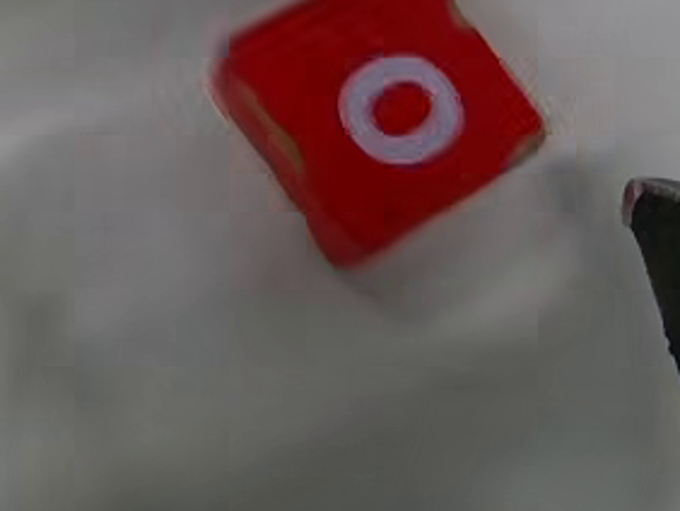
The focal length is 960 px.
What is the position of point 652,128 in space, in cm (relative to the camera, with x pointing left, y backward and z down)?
(-3.9, -12.3, -1.6)

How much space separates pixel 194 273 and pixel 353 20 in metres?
0.035

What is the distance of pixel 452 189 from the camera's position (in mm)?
106

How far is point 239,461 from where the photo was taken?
4.19 inches

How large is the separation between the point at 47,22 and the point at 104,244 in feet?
0.098

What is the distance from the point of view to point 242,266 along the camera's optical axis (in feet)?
0.367

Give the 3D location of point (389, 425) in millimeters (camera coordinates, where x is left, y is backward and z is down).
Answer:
(-5, -110, 19)

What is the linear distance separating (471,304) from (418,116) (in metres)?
0.024

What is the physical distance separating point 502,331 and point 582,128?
0.092ft

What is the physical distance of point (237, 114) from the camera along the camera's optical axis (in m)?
0.111

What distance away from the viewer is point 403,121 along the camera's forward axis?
0.106 metres

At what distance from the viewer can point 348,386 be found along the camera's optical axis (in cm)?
11.1

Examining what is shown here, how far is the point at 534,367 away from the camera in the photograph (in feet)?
0.374

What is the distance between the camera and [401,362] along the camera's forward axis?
0.112m

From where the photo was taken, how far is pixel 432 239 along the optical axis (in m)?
0.116

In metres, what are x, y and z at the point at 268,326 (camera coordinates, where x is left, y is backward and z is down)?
(0.008, -0.111, 0.008)
